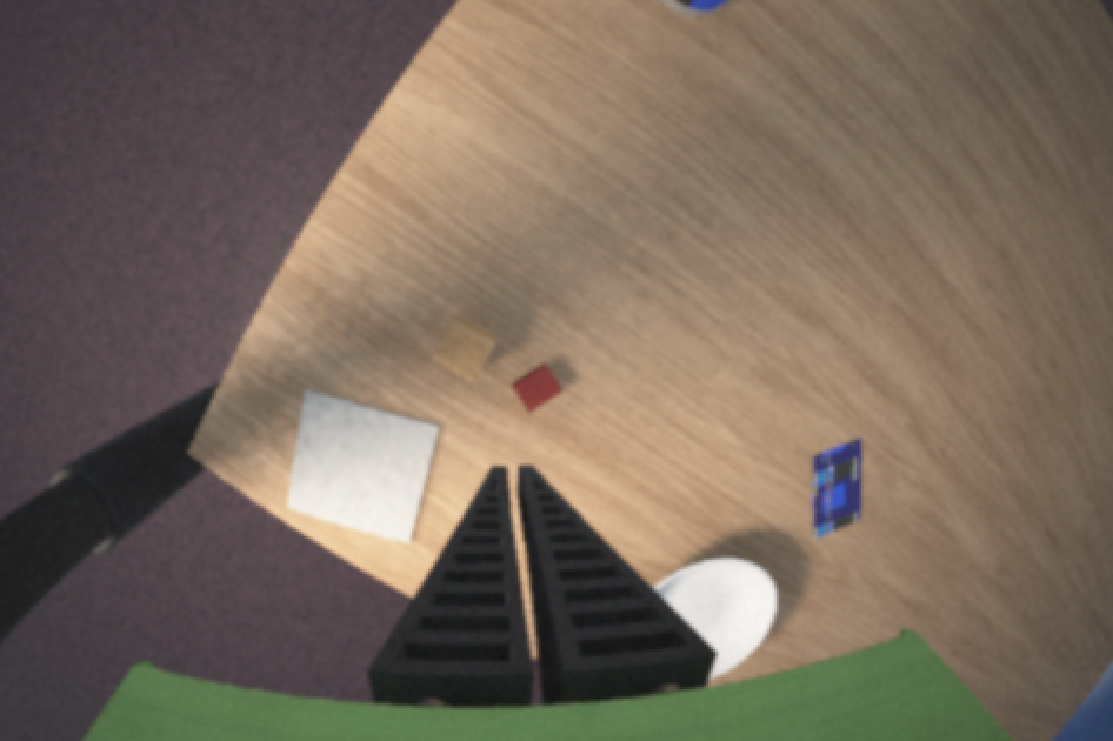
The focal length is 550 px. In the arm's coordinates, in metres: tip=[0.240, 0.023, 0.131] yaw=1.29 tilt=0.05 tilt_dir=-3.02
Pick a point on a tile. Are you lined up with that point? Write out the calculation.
Tile: pixel (361, 466)
Going straight down, the gripper lands at: (499, 349)
Offset right in the picture ≈ -0.103 m
Offset up in the picture ≈ -0.090 m
Picture right, in the arm's axes = (cos(yaw), sin(yaw)) = (cos(1.29), sin(1.29)) = (0.277, 0.961)
Picture up, in the arm's axes = (-sin(yaw), cos(yaw)) = (-0.961, 0.277)
Move = offset right · picture right + offset up · picture up = -0.103 · (0.277, 0.961) + (-0.090) · (-0.961, 0.277) = (0.058, -0.124) m
Goal = tip + move = (0.240, 0.023) + (0.058, -0.124) = (0.298, -0.101) m
Length of the move = √(0.058² + (-0.124)²) = 0.137 m
Lined up (within 0.02 m)? 0.137 ≥ 0.02, so no
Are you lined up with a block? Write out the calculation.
Block: pixel (464, 346)
Going straight down, the gripper lands at: (499, 349)
Offset right in the picture ≈ -0.023 m
Offset up in the picture ≈ 0.007 m
Picture right, in the arm's axes = (cos(yaw), sin(yaw)) = (cos(1.29), sin(1.29)) = (0.277, 0.961)
Picture up, in the arm's axes = (-sin(yaw), cos(yaw)) = (-0.961, 0.277)
Move = offset right · picture right + offset up · picture up = -0.023 · (0.277, 0.961) + 0.007 · (-0.961, 0.277) = (-0.013, -0.020) m
Goal = tip + move = (0.240, 0.023) + (-0.013, -0.020) = (0.227, 0.003) m
Length of the move = √((-0.013)² + (-0.020)²) = 0.024 m
Lined up (within 0.02 m)? 0.024 ≥ 0.02, so no
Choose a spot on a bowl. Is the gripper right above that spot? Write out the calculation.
Bowl: pixel (723, 605)
Going straight down, the gripper lands at: (499, 349)
Offset right in the picture ≈ 0.203 m
Offset up in the picture ≈ -0.233 m
Picture right, in the arm's axes = (cos(yaw), sin(yaw)) = (cos(1.29), sin(1.29)) = (0.277, 0.961)
Picture up, in the arm's axes = (-sin(yaw), cos(yaw)) = (-0.961, 0.277)
Move = offset right · picture right + offset up · picture up = 0.203 · (0.277, 0.961) + (-0.233) · (-0.961, 0.277) = (0.280, 0.131) m
Goal = tip + move = (0.240, 0.023) + (0.280, 0.131) = (0.520, 0.154) m
Length of the move = √(0.280² + 0.131²) = 0.309 m
Lined up (within 0.02 m)? 0.309 ≥ 0.02, so no
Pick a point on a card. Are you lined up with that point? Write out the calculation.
Card: pixel (836, 488)
Going straight down, the gripper lands at: (499, 349)
Offset right in the picture ≈ 0.299 m
Offset up in the picture ≈ -0.126 m
Picture right, in the arm's axes = (cos(yaw), sin(yaw)) = (cos(1.29), sin(1.29)) = (0.277, 0.961)
Picture up, in the arm's axes = (-sin(yaw), cos(yaw)) = (-0.961, 0.277)
Move = offset right · picture right + offset up · picture up = 0.299 · (0.277, 0.961) + (-0.126) · (-0.961, 0.277) = (0.204, 0.252) m
Goal = tip + move = (0.240, 0.023) + (0.204, 0.252) = (0.444, 0.275) m
Length of the move = √(0.204² + 0.252²) = 0.324 m
Lined up (within 0.02 m)? 0.324 ≥ 0.02, so no
